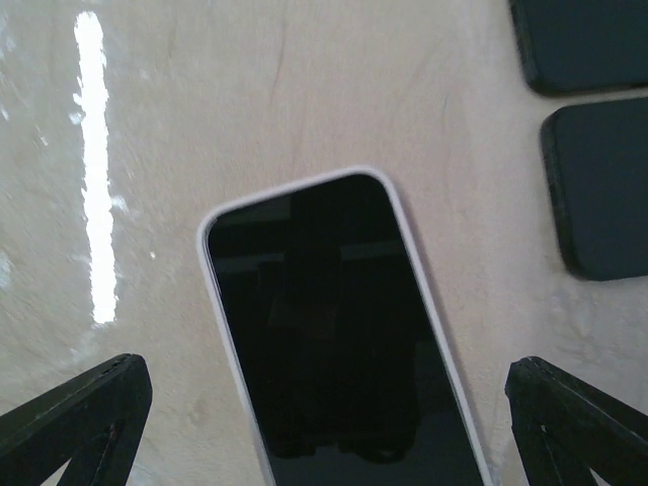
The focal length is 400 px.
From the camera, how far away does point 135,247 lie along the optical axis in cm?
15.2

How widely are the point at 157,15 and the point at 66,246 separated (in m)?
0.099

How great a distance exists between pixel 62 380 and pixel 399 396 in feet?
0.410

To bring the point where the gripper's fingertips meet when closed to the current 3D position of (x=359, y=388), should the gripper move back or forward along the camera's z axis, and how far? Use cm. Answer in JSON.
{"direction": "forward", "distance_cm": 4.5}

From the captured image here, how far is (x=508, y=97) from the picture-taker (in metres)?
0.164

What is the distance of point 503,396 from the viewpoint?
15.4 cm

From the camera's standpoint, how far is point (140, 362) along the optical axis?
9.3 cm

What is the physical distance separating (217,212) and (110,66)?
0.253ft

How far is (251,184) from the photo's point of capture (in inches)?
6.13

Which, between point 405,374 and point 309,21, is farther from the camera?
point 309,21

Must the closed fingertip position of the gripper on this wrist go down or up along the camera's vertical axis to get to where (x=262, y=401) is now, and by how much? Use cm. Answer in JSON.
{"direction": "down", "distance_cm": 2.3}

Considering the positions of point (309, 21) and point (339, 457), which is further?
point (309, 21)

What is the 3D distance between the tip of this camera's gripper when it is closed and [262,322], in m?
0.051

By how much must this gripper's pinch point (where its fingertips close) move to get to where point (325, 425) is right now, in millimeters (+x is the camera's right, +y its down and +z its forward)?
(0, 32, 43)

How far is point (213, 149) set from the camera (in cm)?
15.6

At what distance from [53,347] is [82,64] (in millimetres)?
111

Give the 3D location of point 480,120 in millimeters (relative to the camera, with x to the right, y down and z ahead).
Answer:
(64, -49, 162)

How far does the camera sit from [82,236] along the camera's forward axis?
151mm

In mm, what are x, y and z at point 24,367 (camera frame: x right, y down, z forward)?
(-112, 47, 146)

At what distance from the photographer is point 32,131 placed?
0.504ft

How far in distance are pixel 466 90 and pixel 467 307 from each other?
8.9 centimetres

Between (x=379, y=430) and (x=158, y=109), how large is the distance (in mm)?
148

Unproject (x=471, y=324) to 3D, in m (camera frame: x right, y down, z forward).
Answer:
(0.058, 0.033, 0.155)

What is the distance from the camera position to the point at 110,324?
0.149 m
